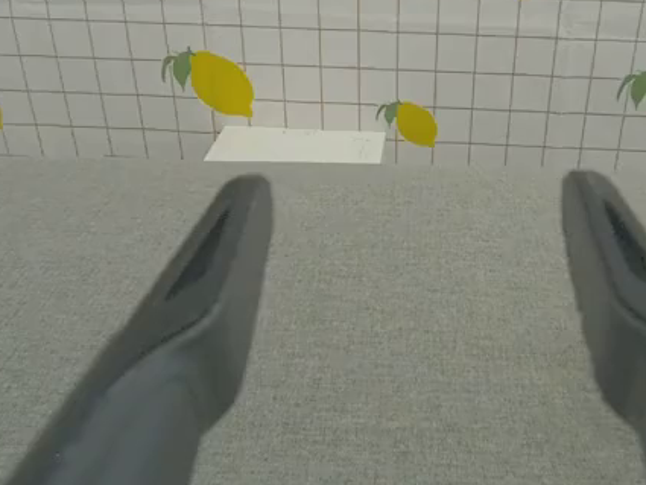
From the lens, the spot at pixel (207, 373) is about 8.7 cm away.
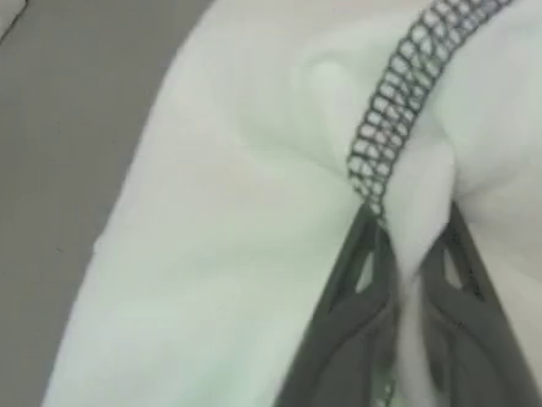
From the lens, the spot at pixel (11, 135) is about 100.7 cm away.
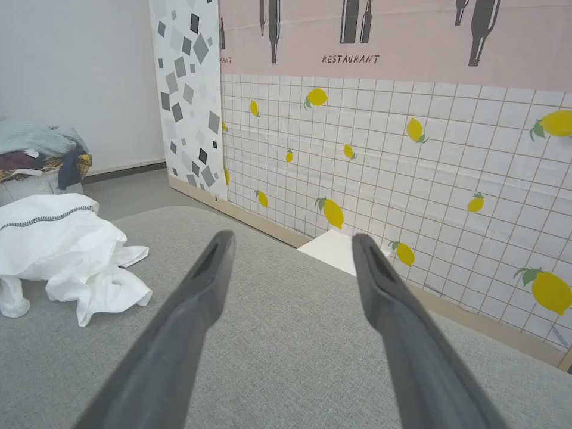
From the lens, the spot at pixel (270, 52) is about 96.7 cm away.
